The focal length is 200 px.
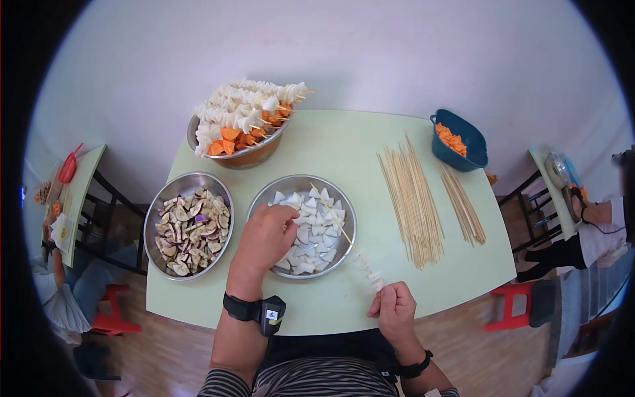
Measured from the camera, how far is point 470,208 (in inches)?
18.57

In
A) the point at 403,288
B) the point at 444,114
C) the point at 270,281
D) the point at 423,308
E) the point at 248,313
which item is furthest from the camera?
the point at 444,114

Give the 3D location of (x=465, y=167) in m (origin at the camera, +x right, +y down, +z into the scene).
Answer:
(0.385, -0.083, 0.492)

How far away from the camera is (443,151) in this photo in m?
0.51

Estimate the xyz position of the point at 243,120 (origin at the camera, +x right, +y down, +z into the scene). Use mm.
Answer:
(-150, -130, 309)

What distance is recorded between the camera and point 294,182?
45.1 cm

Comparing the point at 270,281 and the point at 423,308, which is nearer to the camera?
the point at 270,281

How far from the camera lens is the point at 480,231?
1.434ft

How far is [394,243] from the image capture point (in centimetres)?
48.9

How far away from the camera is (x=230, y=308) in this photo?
0.818 feet

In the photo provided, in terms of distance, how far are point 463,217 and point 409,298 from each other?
0.30 metres

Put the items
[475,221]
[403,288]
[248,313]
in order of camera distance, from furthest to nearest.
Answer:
[475,221] > [403,288] > [248,313]

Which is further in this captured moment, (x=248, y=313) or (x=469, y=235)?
(x=469, y=235)

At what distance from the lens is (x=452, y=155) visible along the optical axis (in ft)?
1.62

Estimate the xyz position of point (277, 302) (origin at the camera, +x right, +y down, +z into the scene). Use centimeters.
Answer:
(-8.0, 15.9, 26.8)

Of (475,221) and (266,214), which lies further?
(475,221)

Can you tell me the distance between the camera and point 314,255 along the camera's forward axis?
0.38 m

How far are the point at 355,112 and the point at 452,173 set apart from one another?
1.093 ft

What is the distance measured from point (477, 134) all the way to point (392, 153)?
0.33 metres

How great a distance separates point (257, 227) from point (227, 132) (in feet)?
0.61

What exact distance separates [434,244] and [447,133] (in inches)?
14.53

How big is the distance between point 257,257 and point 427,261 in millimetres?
346

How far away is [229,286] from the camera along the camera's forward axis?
0.26 metres
